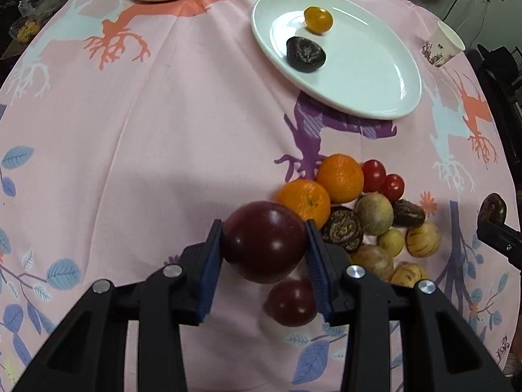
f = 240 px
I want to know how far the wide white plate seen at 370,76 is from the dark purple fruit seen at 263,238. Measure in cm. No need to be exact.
Approximately 29 centimetres.
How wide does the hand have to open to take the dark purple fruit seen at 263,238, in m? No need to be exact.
Approximately 0.04 metres.
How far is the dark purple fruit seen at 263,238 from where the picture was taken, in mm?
Approximately 101 millimetres.
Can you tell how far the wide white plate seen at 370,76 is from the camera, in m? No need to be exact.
Approximately 0.30 metres.
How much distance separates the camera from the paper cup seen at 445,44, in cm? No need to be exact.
Approximately 31 centimetres.
